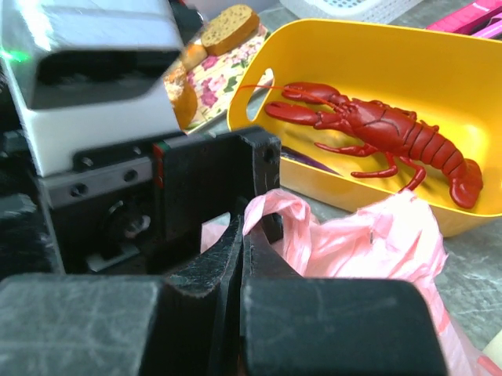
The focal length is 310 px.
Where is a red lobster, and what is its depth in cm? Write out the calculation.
Position in the image: (391, 131)
Edges: (265, 107), (481, 174)
Span in the image = sqrt((481 - 265)**2 + (174 - 107)**2) = 226 px
Physical span ~ 27.8 cm
Distance = focal length * physical span / span in the image = 310 * 27.8 / 226 = 38.1 cm
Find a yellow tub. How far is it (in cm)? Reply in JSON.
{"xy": [443, 76], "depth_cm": 37.7}
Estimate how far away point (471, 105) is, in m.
0.385
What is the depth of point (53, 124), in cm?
10.3
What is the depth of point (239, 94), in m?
0.377
